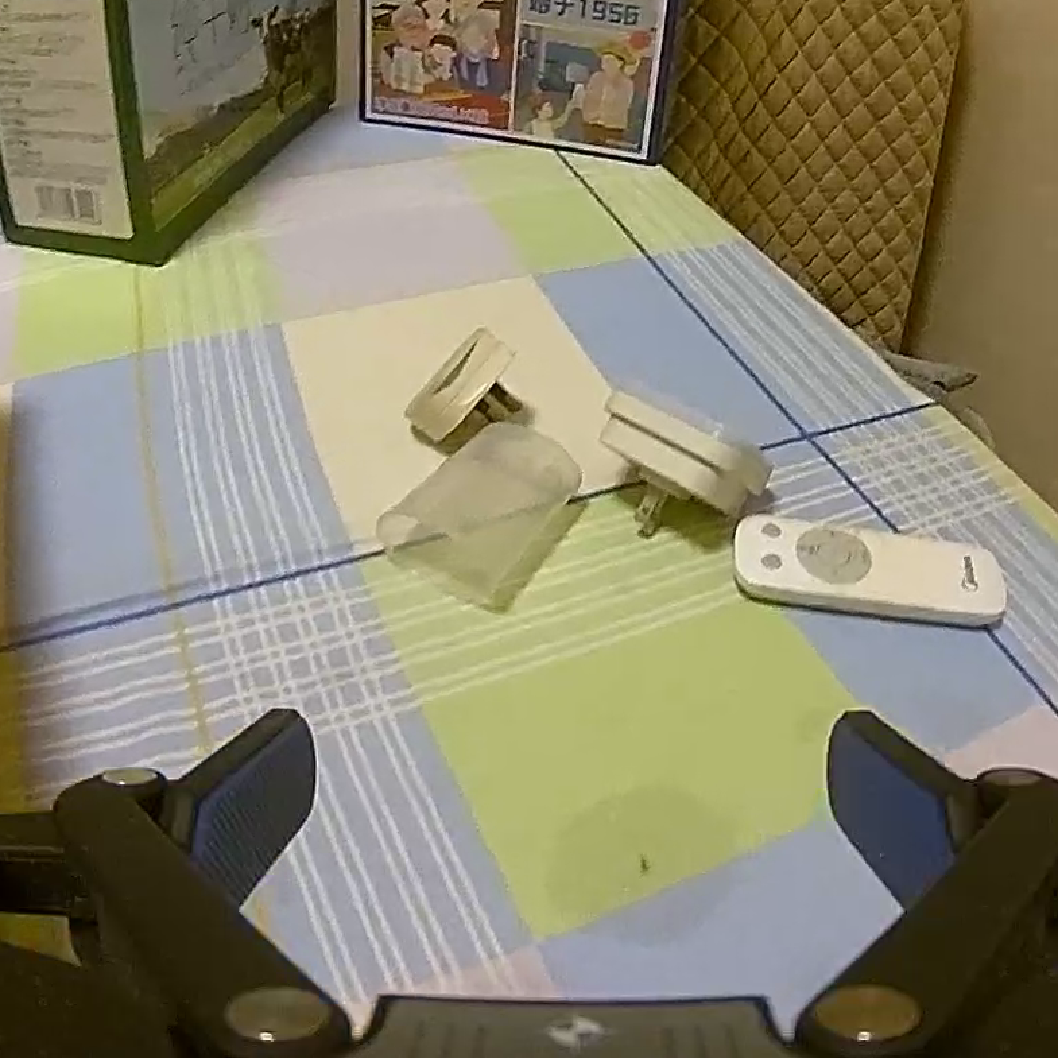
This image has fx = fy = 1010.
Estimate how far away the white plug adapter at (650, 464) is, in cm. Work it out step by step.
Actual size ≈ 6.3 cm
Endpoints: (600, 438), (739, 512)
Size in pixels = √((739 - 600)² + (512 - 438)²) = 157 px
Distance from the camera = focal length · actual size / size in pixels = 1010 · 6.3 / 157 = 40.5 cm
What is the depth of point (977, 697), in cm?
36.0
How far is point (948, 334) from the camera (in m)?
1.077
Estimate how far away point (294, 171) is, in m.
0.635
